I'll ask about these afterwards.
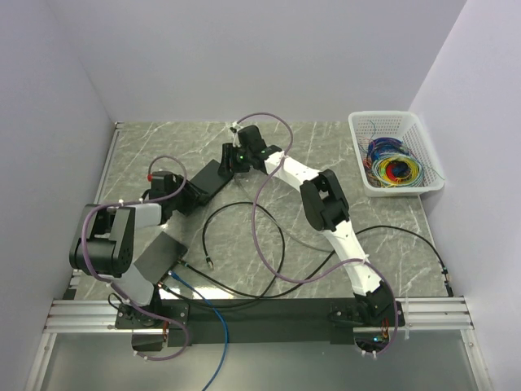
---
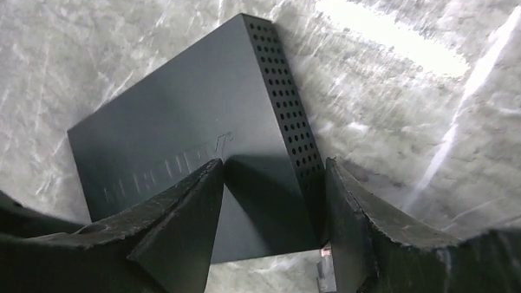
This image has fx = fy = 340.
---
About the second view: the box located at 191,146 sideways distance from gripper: left 3.8 cm
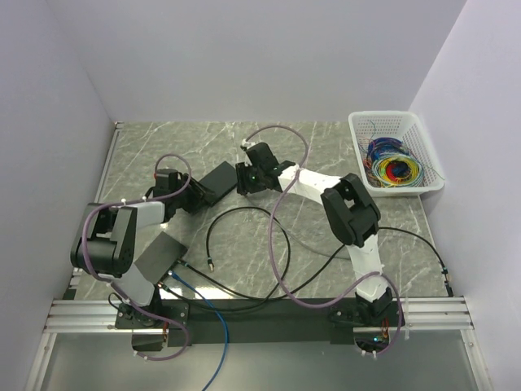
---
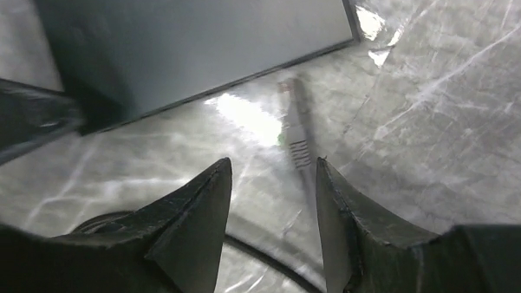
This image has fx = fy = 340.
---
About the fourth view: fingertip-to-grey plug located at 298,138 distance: 3.1 cm
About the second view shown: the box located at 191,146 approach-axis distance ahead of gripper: 1.4 cm
